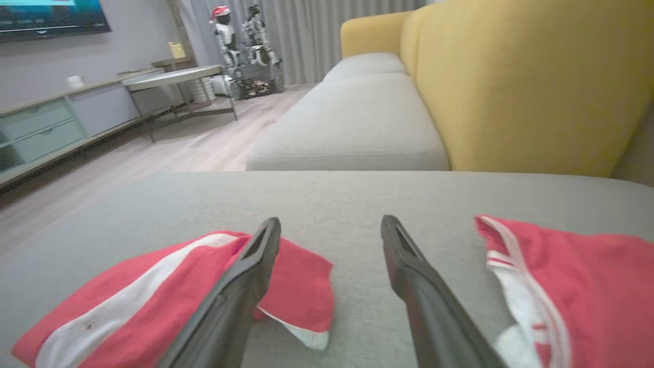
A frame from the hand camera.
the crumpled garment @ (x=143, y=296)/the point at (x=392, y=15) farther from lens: The point at (x=392, y=15).
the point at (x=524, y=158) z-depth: 50.8 cm.
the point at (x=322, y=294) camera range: 21.2 cm.
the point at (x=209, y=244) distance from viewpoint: 23.7 cm.
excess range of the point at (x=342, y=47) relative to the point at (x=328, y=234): 233.7 cm.
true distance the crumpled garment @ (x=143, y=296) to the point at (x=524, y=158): 65.9 cm.
